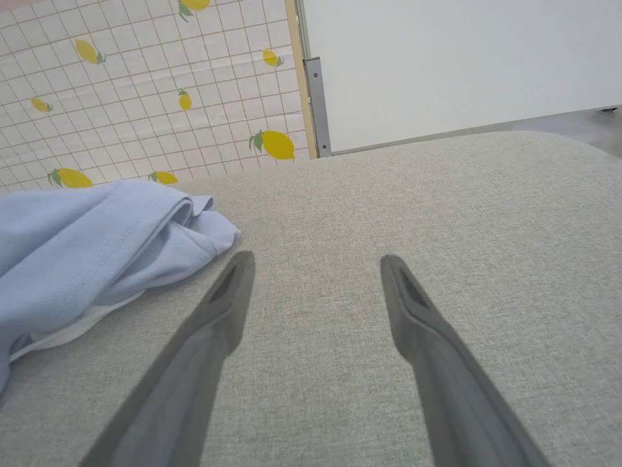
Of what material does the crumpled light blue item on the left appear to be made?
Fabric
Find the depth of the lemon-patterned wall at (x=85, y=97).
0.768m
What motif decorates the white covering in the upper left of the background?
Yellow lemons on a grid
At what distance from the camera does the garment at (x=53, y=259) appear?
0.184m
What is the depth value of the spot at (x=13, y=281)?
0.173m
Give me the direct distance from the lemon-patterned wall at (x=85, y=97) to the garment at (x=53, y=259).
0.795m
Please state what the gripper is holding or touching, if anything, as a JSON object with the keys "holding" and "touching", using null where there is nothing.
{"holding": null, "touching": null}
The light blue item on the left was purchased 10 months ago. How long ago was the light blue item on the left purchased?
10 months ago
